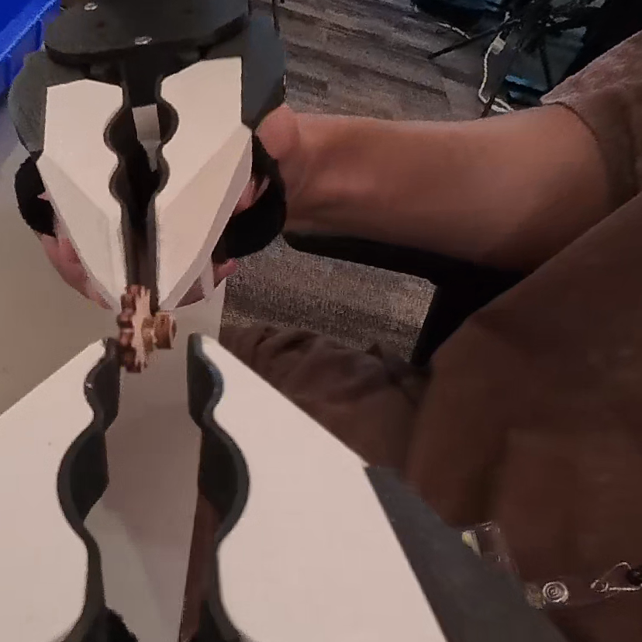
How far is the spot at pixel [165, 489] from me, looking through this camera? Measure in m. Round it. 0.28 metres
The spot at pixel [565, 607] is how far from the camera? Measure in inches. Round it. 11 inches
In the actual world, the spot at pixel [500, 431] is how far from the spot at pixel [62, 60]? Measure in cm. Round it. 27 centimetres
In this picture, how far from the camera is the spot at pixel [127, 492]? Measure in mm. 268 millimetres
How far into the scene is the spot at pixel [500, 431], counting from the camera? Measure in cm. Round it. 36 centimetres
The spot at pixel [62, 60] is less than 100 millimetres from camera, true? no
